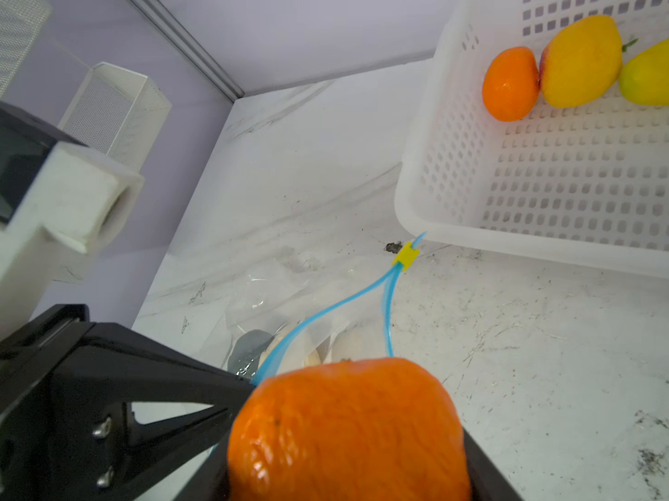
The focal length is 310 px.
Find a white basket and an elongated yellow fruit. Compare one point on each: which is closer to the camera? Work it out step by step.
White basket: pixel (139, 111), depth ≈ 48.7 cm
Elongated yellow fruit: pixel (657, 78), depth ≈ 24.0 cm
Comparison: 24.0 < 48.7
Closer to the camera: elongated yellow fruit
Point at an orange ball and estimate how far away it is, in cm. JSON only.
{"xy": [511, 86], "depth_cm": 29.1}
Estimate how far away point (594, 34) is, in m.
0.253
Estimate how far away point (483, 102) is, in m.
0.319
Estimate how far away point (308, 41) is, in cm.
53.8
